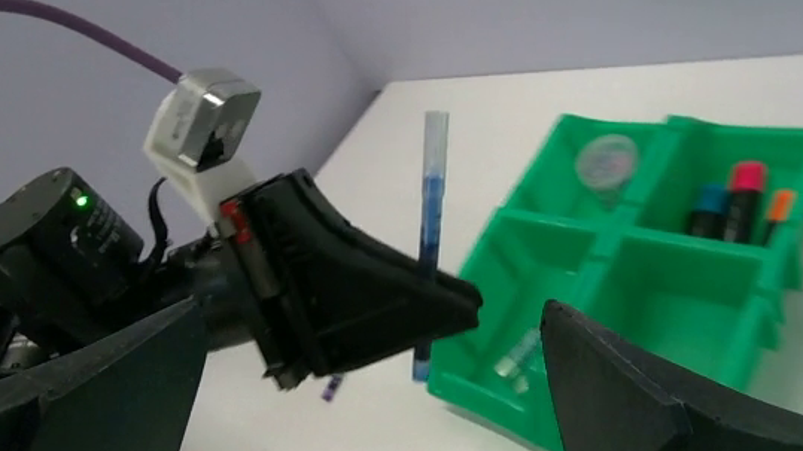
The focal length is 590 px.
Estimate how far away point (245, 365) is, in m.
0.733
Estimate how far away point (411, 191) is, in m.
0.790
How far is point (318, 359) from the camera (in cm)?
28.6
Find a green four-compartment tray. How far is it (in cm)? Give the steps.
Location: (697, 299)
Edges: (497, 208), (781, 321)
Apparent span = √((781 − 497)² + (321 − 208)²) = 306 px
Actual span ≈ 24.4 cm
Distance from the camera = focal length × actual span ÷ apparent span = 590 × 24.4 ÷ 306 = 47.0 cm
